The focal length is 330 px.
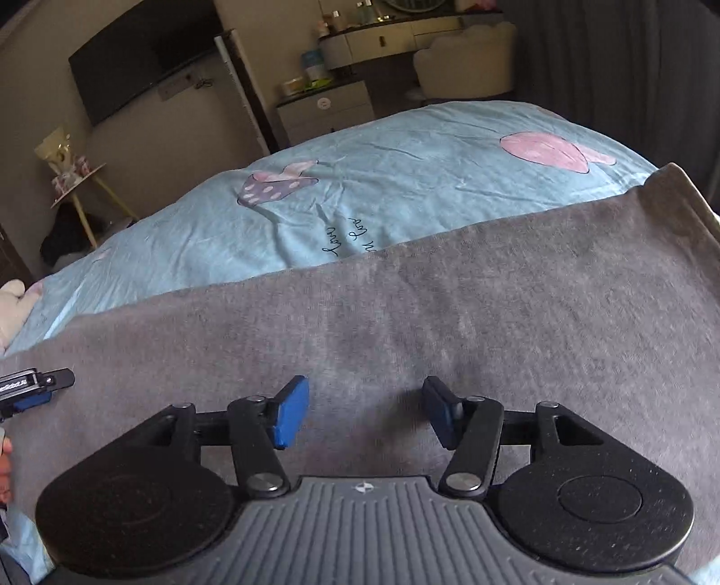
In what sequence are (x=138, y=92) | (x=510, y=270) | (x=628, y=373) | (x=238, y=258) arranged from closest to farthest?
(x=628, y=373), (x=510, y=270), (x=238, y=258), (x=138, y=92)

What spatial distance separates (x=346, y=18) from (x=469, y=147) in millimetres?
1533

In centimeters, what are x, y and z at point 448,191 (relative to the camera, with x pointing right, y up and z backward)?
(7.7, 10.2, -28.8)

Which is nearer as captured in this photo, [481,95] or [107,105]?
[481,95]

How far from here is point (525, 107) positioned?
44.1 cm

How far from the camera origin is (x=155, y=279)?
33.7 centimetres

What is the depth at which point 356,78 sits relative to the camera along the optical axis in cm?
124.2

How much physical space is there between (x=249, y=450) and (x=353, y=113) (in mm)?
1487

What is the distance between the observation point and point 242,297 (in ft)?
0.760

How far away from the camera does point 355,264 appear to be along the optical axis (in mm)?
235

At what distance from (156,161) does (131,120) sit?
1.090ft

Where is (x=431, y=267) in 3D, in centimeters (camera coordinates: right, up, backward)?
(4.3, 2.3, -21.3)

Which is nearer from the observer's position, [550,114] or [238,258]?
[238,258]

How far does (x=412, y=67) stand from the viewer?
1.248 m

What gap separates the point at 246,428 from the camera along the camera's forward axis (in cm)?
7.7

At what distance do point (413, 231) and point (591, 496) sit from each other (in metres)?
0.233

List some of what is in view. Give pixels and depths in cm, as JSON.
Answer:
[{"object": "sheet", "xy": [405, 180], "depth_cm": 32.7}, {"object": "dark TV", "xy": [144, 54], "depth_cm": 114.4}, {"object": "pants", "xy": [450, 306], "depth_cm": 18.7}]

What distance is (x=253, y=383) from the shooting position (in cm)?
17.8
